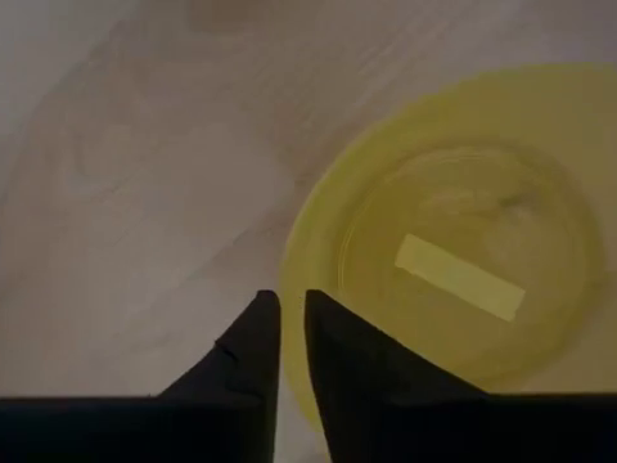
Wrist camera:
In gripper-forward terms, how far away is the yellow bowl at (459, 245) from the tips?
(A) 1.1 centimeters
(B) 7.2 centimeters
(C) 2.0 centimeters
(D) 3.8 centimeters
(D)
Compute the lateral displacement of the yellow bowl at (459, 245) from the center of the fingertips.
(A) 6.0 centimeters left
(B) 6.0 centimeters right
(B)
